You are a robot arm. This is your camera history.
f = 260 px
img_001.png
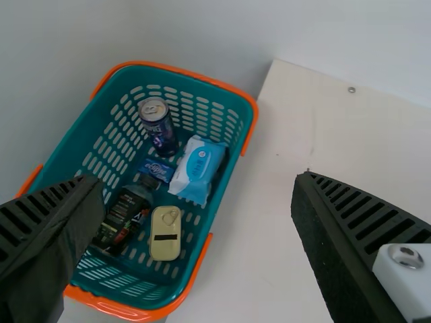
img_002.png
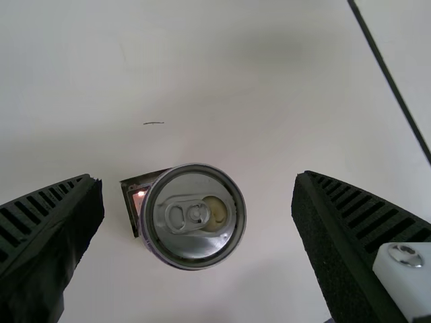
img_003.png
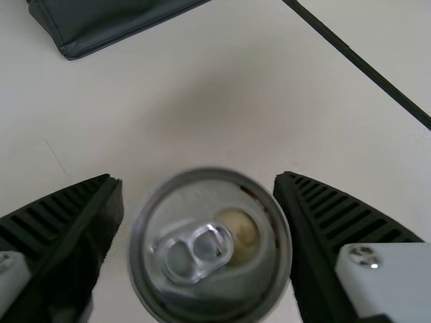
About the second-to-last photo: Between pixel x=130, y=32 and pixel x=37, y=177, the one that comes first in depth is pixel x=37, y=177.
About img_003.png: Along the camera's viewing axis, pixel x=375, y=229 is 8.0 cm out.
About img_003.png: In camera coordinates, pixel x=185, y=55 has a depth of 29.7 cm.
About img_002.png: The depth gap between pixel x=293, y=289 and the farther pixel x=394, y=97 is 14.1 cm.
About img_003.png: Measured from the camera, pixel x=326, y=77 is 30.7 cm away.
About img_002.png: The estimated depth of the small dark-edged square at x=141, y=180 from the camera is 27.9 cm.
